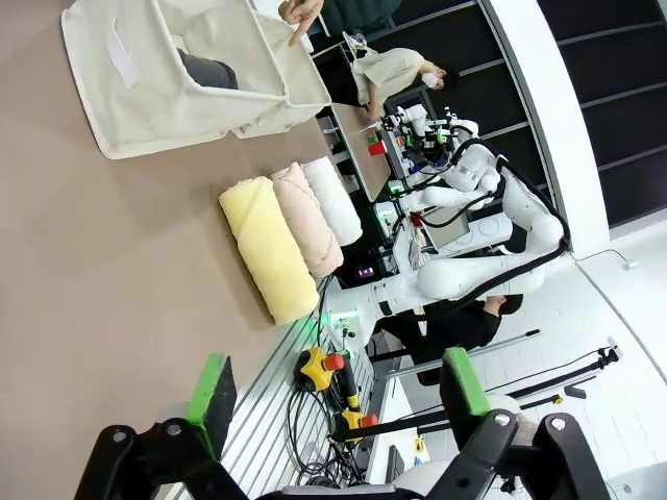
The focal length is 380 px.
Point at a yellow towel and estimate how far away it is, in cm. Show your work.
Position in the image: (269, 248)
Edges: (240, 181), (298, 317)
Size in the image = √((298 − 240)² + (317 − 181)²) = 148 px
Actual size ≈ 21.1 cm
Depth = focal length × actual size ÷ size in the image = 380 × 21.1 ÷ 148 = 54.2 cm
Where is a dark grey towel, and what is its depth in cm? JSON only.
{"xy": [208, 71], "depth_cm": 45.5}
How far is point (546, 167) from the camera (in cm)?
382.5
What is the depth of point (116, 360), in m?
0.294
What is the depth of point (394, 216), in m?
2.105
